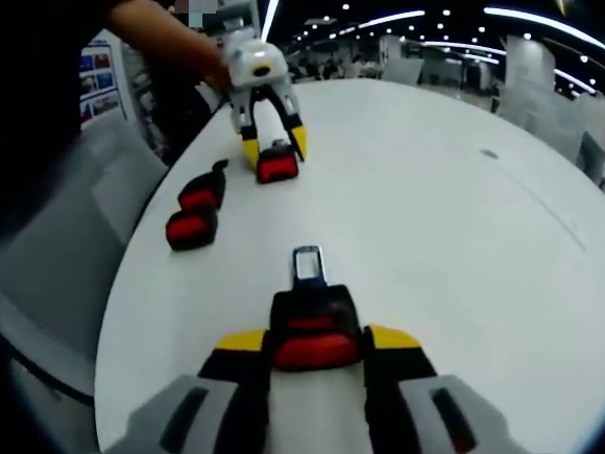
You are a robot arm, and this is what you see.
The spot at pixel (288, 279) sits 0.161 m from the camera.
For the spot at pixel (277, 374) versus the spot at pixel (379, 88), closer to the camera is the spot at pixel (277, 374).
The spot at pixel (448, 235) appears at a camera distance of 0.168 m.
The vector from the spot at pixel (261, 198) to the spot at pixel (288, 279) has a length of 0.119 m.
